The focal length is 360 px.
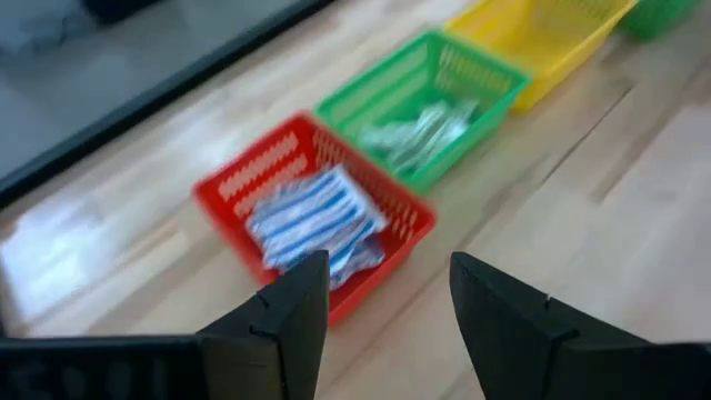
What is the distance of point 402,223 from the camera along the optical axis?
0.273 metres

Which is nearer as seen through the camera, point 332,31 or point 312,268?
point 312,268

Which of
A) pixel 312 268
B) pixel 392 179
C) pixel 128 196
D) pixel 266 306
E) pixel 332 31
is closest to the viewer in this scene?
pixel 266 306

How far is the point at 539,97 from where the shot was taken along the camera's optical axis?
1.132ft

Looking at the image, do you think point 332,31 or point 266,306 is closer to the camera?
point 266,306

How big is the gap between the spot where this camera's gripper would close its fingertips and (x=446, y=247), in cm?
18.5

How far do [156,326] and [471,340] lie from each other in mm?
266

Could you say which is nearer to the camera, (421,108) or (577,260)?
(577,260)

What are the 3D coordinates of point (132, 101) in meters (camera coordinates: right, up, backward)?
(-0.255, 0.116, -0.402)

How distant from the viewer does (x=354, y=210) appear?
10.91 inches

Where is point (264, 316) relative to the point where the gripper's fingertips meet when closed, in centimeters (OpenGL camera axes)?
(-2.7, -0.2, 4.3)

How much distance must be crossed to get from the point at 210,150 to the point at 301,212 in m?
0.144

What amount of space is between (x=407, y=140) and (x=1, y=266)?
371 mm

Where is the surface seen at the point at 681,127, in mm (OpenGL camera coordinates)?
(295, 71, -325)

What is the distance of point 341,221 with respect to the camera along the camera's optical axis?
27.4cm

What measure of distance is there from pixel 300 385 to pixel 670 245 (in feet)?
1.034

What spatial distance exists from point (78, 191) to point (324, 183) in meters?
0.252

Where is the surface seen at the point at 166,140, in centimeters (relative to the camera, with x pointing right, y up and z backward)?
(-20.1, 6.7, -37.3)

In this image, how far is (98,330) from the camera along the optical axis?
10.84 inches

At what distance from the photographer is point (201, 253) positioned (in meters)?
0.302

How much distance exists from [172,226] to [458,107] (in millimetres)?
295

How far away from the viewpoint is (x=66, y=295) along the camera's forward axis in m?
0.293

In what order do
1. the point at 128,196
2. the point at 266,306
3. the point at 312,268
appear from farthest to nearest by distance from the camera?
the point at 128,196
the point at 312,268
the point at 266,306

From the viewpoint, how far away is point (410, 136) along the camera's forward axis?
0.316 metres

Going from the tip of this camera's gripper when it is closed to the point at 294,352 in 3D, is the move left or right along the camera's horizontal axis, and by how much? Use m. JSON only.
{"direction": "left", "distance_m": 0.023}

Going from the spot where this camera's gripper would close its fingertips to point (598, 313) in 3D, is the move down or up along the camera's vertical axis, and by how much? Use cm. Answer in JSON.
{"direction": "down", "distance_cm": 5.7}

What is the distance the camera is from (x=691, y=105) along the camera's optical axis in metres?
0.337
